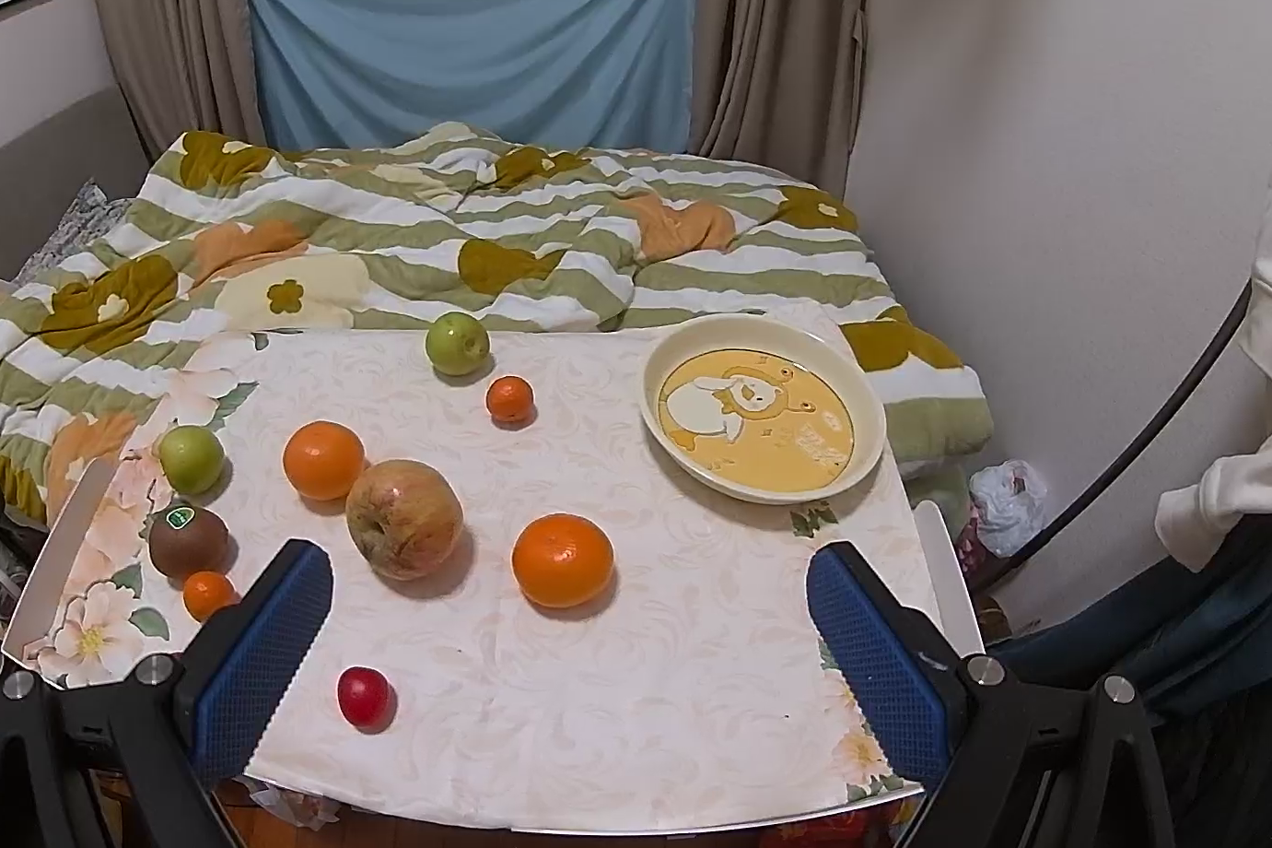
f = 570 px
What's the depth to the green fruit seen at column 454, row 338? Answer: Around 45.1cm
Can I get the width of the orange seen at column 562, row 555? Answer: Around 5.8cm
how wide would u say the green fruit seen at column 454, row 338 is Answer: Around 5.3cm
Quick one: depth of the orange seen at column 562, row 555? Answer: Around 30.9cm
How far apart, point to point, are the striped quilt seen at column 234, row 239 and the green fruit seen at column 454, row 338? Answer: Around 76.4cm
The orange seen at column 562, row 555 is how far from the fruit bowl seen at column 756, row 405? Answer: Around 22.3cm
